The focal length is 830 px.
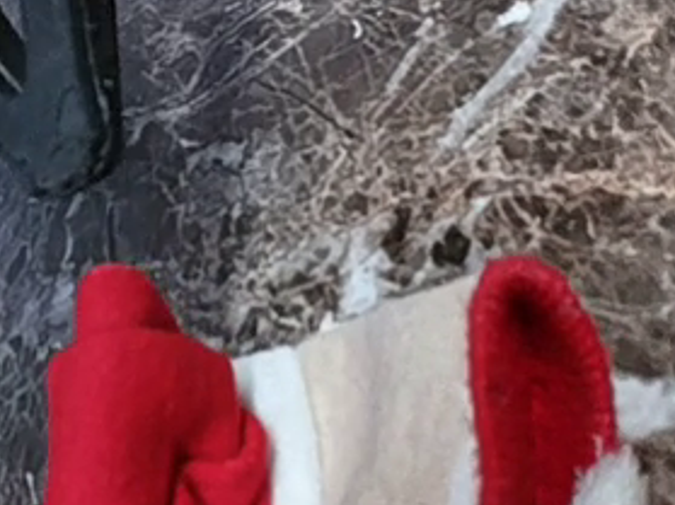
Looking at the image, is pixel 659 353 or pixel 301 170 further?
pixel 301 170

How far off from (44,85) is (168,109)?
7.0cm

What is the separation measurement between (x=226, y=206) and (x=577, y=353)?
3.35 inches

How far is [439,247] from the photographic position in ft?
0.367

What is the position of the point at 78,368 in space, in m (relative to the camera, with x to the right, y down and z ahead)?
(-0.029, 0.013, 0.090)

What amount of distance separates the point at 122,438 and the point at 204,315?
0.171ft

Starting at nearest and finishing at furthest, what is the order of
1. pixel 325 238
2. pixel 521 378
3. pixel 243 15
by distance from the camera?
pixel 521 378
pixel 325 238
pixel 243 15

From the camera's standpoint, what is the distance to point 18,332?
0.179 meters

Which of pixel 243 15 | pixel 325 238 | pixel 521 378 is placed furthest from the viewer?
pixel 243 15

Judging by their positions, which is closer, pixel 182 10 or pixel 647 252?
pixel 647 252

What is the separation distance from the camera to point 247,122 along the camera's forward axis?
0.149 m

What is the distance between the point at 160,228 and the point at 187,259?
0.012 m

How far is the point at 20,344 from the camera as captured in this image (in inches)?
6.93

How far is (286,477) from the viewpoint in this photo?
3.91 inches

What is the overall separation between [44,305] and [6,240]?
0.115ft

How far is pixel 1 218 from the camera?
0.204 meters

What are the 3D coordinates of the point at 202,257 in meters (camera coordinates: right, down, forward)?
(-0.024, 0.001, 0.144)

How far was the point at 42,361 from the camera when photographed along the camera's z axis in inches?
6.60

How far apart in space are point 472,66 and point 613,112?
0.025m

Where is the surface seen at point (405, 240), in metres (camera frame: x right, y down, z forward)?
(0.009, -0.002, 0.116)

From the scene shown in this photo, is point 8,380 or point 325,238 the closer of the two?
point 325,238

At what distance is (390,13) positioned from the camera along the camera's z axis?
133 millimetres

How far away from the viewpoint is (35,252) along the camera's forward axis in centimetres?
18.5
